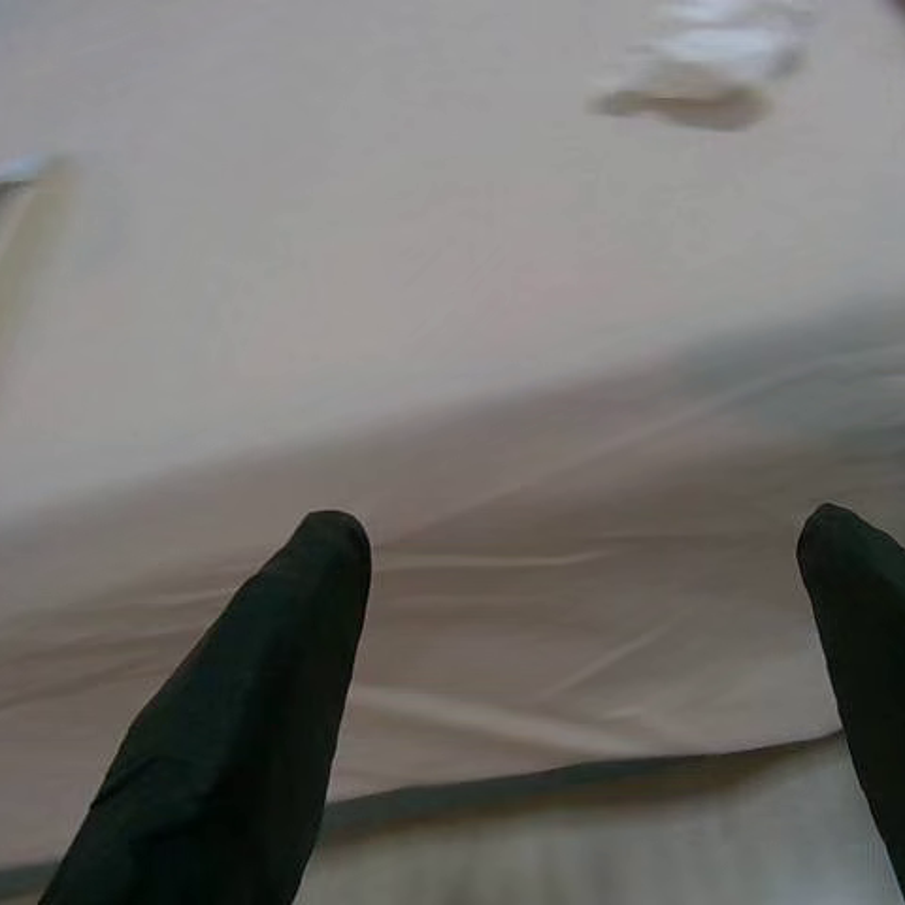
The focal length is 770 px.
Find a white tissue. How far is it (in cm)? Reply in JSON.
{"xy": [732, 46], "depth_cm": 33.8}
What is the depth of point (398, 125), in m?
0.366
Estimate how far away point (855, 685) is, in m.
0.088
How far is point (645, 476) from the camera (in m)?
0.240
